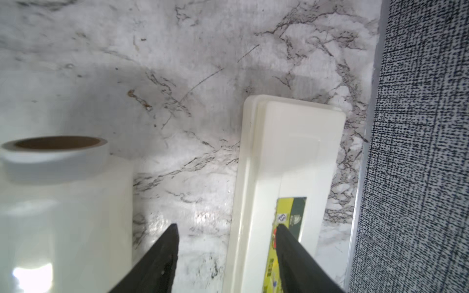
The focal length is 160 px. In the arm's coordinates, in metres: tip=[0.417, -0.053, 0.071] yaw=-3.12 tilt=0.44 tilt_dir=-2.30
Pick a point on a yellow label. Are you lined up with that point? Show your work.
Yellow label: pixel (290, 205)
Where the gripper would land: (210, 192)
Error right in the picture: about 0.063 m
Error up in the picture: about -0.005 m
Picture right, in the arm's axes = (cos(yaw), sin(yaw)) = (cos(-3.12), sin(-3.12)) = (-1.000, -0.022)
Picture up, in the arm's axes = (-sin(yaw), cos(yaw)) = (0.022, -1.000)
Move = error right * picture right + error up * picture up = 0.063 * (-1.000, -0.022) + (-0.005) * (0.022, -1.000) = (-0.063, 0.004) m
New position = tip + move = (0.417, -0.053) + (-0.063, 0.004) = (0.354, -0.049) m
Length of the move = sqrt((-0.063)^2 + 0.004^2) = 0.063 m
Lined up (within 0.02 m)? 0.063 >= 0.02, so no
